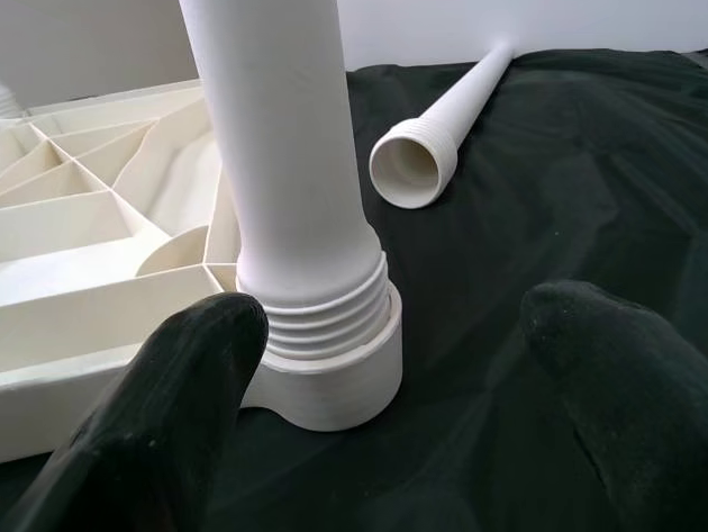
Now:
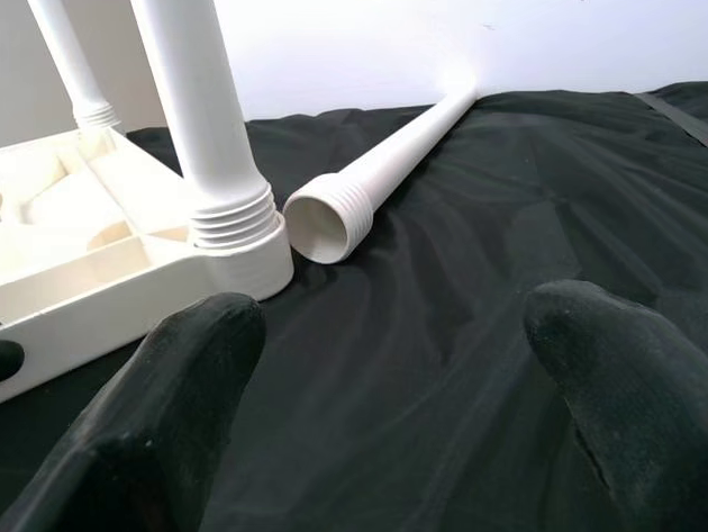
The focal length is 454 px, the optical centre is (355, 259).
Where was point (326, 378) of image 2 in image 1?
hidden
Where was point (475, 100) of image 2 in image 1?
[513, 59]
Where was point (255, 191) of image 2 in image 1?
moved
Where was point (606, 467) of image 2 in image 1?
on the gripper
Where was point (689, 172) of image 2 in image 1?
out of view
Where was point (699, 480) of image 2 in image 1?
on the gripper
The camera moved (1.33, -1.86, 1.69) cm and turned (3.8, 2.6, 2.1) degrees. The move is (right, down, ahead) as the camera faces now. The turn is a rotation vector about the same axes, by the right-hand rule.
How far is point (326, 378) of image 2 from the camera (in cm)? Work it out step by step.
In image 1: hidden, so can't triangulate
Depth by eye ≈ 18.7 cm
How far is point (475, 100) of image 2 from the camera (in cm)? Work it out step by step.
In image 1: (513, 59)
Lens distortion: small
Without the rotation = (513, 59) rotated by (-3.8, -2.6, -2.1) degrees = (480, 91)
Shift in y = 91 - 100 = -9 px, too small to triangulate
Depth by eye ≈ 52.4 cm
